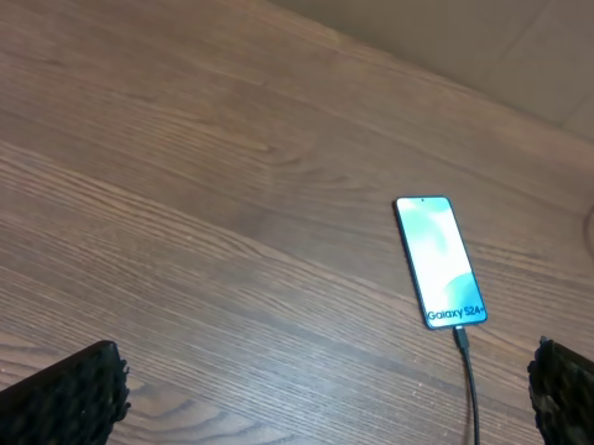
What's the z-distance of the spot at (35, 351) from the camera?
[A] 343 mm
[B] 132 mm
[C] 213 mm
[D] 82 mm
=> [A] 343 mm
What's the straight distance from the spot at (35, 351) over to the phone at (441, 262)?
[A] 401 mm
[B] 202 mm
[C] 795 mm
[D] 1578 mm
=> [A] 401 mm
Does the phone at (441, 262) lie beyond 230 mm of the camera?
[A] Yes
[B] No
=> [A] Yes
Is the spot at (5, 299) nearer than 200 mm to the camera or not?
[A] No
[B] Yes
=> [A] No
What is the depth value of the spot at (494, 399)?
[A] 398 mm
[B] 2355 mm
[C] 720 mm
[D] 1302 mm
=> [A] 398 mm
